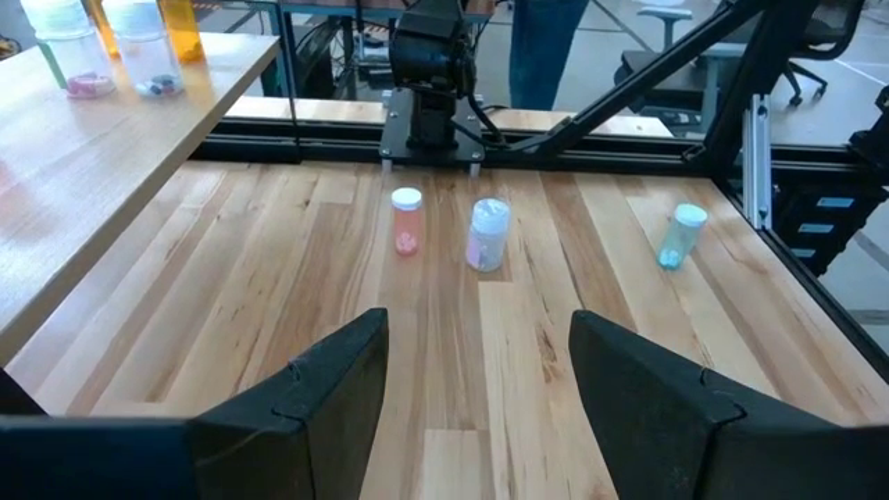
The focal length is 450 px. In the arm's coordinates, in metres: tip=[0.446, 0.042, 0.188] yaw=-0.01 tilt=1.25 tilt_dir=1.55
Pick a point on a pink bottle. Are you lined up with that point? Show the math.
Pink bottle: pixel (404, 221)
Going straight down, the gripper lands: below the image
Offset right in the image ≈ -0.043 m
Offset up in the image ≈ 0.261 m
Image right, in the arm's axes = (cos(yaw), sin(yaw)) = (cos(-0.01), sin(-0.01)) = (1.000, -0.010)
Image up, in the arm's axes = (-sin(yaw), cos(yaw)) = (0.010, 1.000)
Move = offset right × image right + offset up × image up = -0.043 × (1.000, -0.010) + 0.261 × (0.010, 1.000) = (-0.040, 0.261) m
New position = tip + move = (0.446, 0.042) + (-0.040, 0.261) = (0.406, 0.303) m
Distance to move = √((-0.040)² + 0.261²) = 0.264 m
Lined up (within 0.02 m)? 0.264 ≥ 0.02, so no
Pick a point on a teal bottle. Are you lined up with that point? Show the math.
Teal bottle: pixel (679, 238)
Going straight down, the gripper lands: below the image
Offset right in the image ≈ 0.210 m
Offset up in the image ≈ 0.260 m
Image right, in the arm's axes = (cos(yaw), sin(yaw)) = (cos(-0.01), sin(-0.01)) = (1.000, -0.010)
Image up, in the arm's axes = (-sin(yaw), cos(yaw)) = (0.010, 1.000)
Move = offset right × image right + offset up × image up = 0.210 × (1.000, -0.010) + 0.260 × (0.010, 1.000) = (0.213, 0.258) m
New position = tip + move = (0.446, 0.042) + (0.213, 0.258) = (0.659, 0.300) m
Distance to move = √(0.213² + 0.258²) = 0.335 m
Lined up (within 0.02 m)? 0.335 ≥ 0.02, so no
